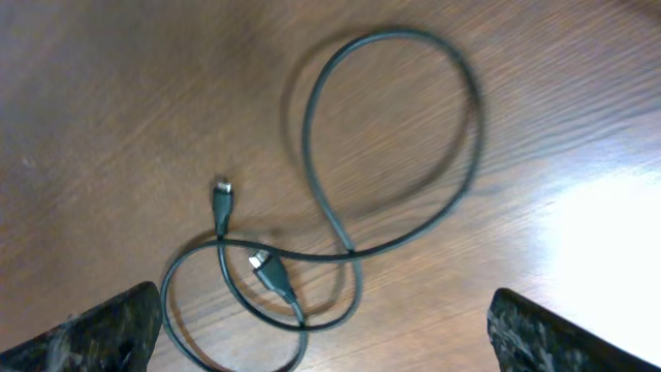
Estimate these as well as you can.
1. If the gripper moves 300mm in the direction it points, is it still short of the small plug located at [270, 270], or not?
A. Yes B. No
B
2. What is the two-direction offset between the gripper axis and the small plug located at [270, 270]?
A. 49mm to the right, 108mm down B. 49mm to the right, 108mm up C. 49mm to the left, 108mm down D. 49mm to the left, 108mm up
C
